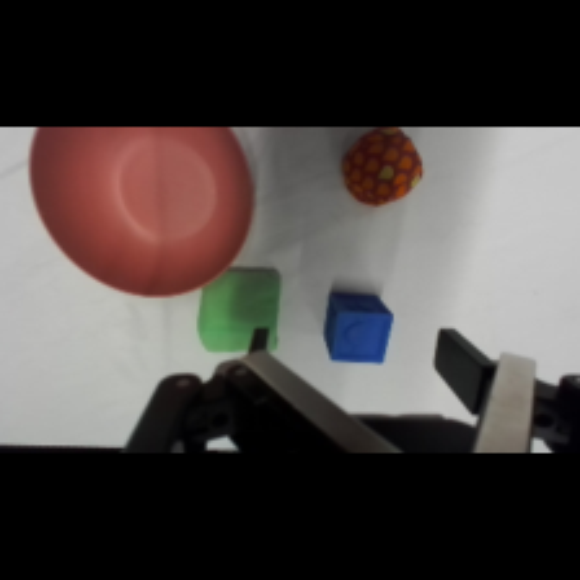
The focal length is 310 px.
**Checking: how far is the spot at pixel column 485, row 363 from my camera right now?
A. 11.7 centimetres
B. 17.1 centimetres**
A

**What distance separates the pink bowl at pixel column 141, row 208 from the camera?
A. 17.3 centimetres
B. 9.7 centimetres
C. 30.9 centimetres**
C

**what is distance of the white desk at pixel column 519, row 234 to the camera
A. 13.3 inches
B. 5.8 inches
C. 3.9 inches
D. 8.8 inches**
A

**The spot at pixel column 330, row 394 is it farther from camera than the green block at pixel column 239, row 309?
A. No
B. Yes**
B

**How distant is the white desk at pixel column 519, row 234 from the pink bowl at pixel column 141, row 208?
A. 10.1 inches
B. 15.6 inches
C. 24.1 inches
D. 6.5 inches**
B

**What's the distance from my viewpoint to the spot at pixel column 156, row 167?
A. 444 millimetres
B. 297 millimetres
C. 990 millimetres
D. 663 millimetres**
B

